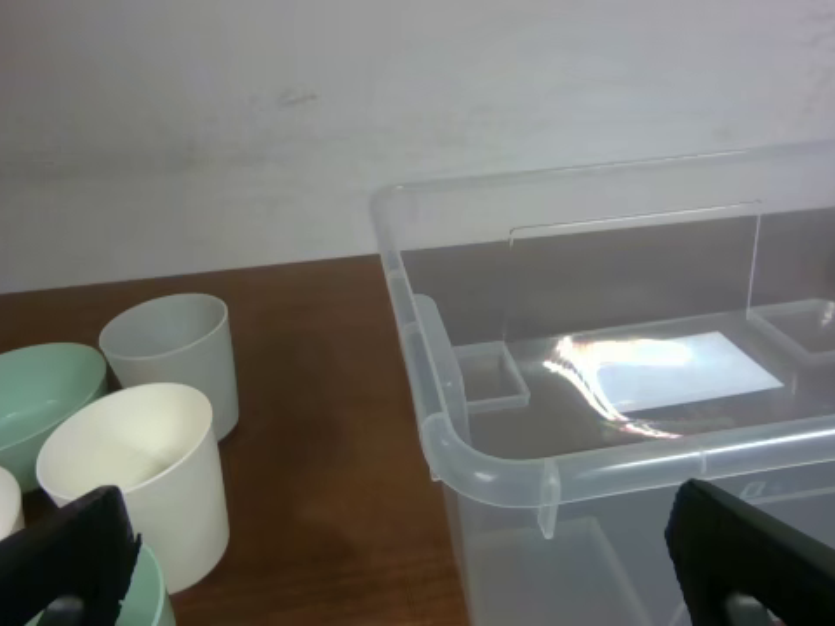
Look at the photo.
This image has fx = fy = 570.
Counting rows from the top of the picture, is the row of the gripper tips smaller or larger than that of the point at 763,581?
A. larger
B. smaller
B
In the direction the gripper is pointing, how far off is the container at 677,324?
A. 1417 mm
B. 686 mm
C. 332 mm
C
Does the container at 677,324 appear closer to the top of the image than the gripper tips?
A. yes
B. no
A
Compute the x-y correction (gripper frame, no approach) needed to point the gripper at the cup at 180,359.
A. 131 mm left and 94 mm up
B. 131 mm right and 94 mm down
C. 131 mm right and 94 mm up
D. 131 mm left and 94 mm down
D
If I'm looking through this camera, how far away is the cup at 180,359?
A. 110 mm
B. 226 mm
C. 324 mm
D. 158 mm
C
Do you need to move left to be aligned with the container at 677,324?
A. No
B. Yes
A
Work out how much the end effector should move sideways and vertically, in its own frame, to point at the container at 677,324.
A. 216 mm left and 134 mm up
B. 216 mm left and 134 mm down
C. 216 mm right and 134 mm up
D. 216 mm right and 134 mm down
D
